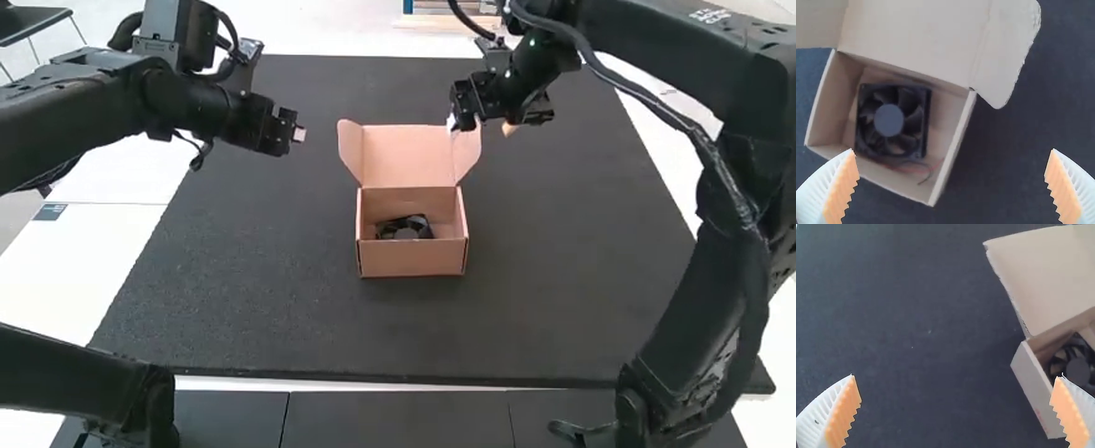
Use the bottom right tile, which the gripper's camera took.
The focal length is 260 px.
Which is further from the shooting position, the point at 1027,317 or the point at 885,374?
the point at 885,374

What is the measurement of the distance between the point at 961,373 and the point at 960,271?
0.190 meters

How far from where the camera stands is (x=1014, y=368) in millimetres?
360

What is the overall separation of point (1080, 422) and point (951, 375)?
286 millimetres

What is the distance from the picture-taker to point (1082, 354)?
0.330 m

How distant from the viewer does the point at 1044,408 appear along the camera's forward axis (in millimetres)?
299

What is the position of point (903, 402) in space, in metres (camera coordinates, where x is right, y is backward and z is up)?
(-0.077, -0.352, -0.088)

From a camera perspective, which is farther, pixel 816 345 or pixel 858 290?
pixel 858 290

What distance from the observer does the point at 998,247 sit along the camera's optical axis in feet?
0.957

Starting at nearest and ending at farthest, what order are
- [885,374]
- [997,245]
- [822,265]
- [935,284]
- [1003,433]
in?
1. [997,245]
2. [1003,433]
3. [885,374]
4. [935,284]
5. [822,265]

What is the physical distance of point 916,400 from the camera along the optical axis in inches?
13.91

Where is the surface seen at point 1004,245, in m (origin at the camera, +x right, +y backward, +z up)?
(0.058, -0.294, 0.118)

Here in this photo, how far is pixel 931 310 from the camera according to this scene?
1.364ft

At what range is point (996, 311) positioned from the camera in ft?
1.356

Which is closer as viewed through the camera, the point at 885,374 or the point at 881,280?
the point at 885,374

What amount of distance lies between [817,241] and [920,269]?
0.325 meters

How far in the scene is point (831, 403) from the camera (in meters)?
0.100

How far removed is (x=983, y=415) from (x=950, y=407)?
0.047 m

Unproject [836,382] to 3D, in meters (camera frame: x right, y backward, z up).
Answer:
(-0.192, -0.364, -0.066)

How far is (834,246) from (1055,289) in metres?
0.483

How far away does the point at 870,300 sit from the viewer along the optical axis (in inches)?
16.82

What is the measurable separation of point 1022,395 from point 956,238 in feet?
1.098

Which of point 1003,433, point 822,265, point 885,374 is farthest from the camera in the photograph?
point 822,265
